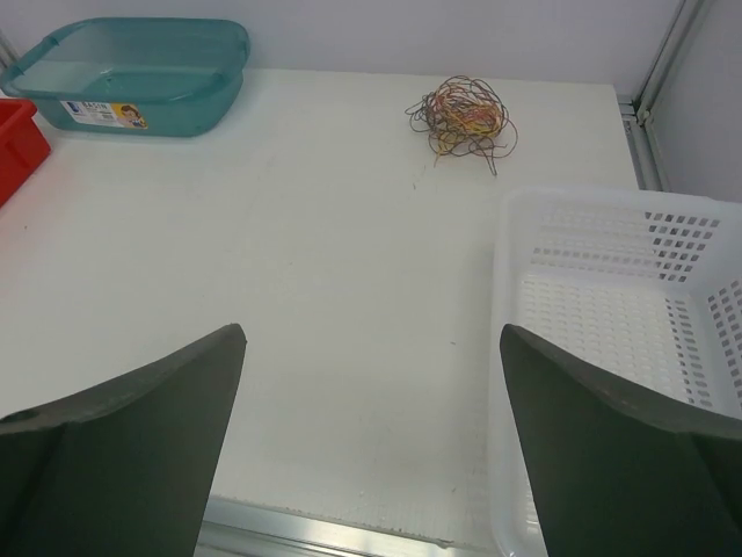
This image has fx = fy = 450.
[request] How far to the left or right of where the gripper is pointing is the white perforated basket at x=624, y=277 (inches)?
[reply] Close to 11.0 in to the right.
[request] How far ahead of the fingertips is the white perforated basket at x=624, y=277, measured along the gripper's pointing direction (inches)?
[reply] About 9.3 in, forward only.
